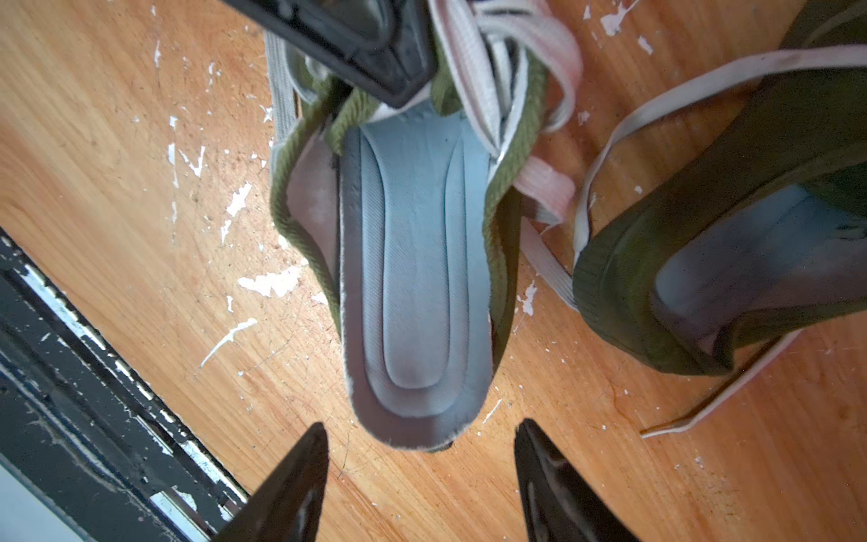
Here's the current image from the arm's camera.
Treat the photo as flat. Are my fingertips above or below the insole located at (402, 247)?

Below.

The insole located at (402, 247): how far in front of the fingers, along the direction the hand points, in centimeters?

~3.9 centimeters.

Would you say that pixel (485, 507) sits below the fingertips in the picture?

Yes.

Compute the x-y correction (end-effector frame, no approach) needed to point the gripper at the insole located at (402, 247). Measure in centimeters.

Left by 0.9 centimeters; up by 4.4 centimeters.

